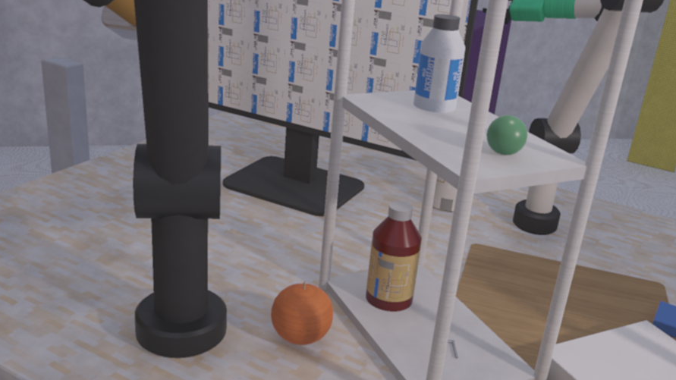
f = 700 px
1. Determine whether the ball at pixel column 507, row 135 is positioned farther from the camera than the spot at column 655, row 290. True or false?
False
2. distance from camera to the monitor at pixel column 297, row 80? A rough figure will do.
The depth is 1180 mm.
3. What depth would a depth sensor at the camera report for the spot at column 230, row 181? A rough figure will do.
I'd say 1235 mm.
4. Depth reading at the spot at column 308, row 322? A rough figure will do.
Close to 803 mm.
